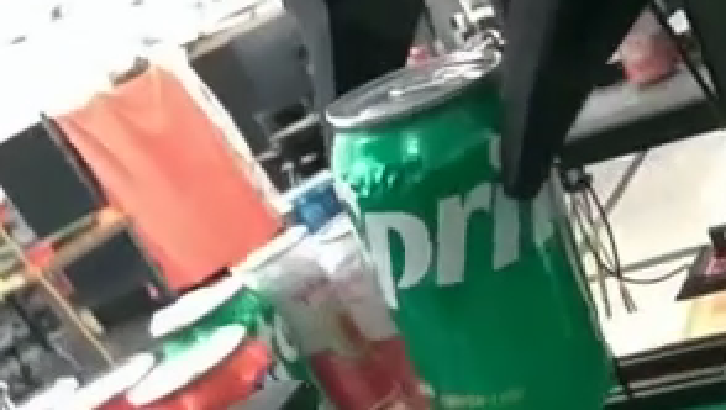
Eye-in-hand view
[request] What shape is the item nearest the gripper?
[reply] It is a cylinder that narrows near the top.
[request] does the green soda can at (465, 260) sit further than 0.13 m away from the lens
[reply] Yep.
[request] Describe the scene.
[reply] A green can with white lettering, apparently Sprite, is between two black gripper fingers. More cans in green, red and white are to its left, partly cut off or blurred. Behind them are an orange-red panel or cloth, dark boxy shapes and some dark cables.
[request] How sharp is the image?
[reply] Blurry and low-resolution.
